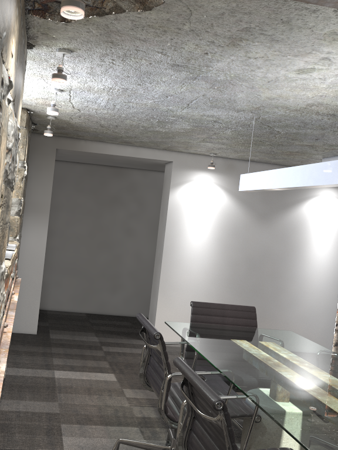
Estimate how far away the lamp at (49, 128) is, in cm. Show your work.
Edge pixels: (50, 115), (48, 136)
Actual size: about 18.1 cm
Size in pixels = sqrt((50 - 48)^2 + (136 - 115)^2) = 21 px
Focal length: about 520 px
Depth = focal length * actual size / size in pixels = 520 * 18.1 / 21 = 448.2 cm
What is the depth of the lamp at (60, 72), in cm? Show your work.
Edge pixels: (65, 48), (58, 82)
Actual size: about 17.2 cm
Size in pixels = sqrt((65 - 58)^2 + (82 - 48)^2) = 35 px
Depth = focal length * actual size / size in pixels = 520 * 17.2 / 35 = 255.5 cm
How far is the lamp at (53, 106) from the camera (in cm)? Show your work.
Edge pixels: (55, 88), (52, 116)
Actual size: about 18.3 cm
Size in pixels = sqrt((55 - 52)^2 + (116 - 88)^2) = 28 px
Depth = focal length * actual size / size in pixels = 520 * 18.3 / 28 = 339.9 cm
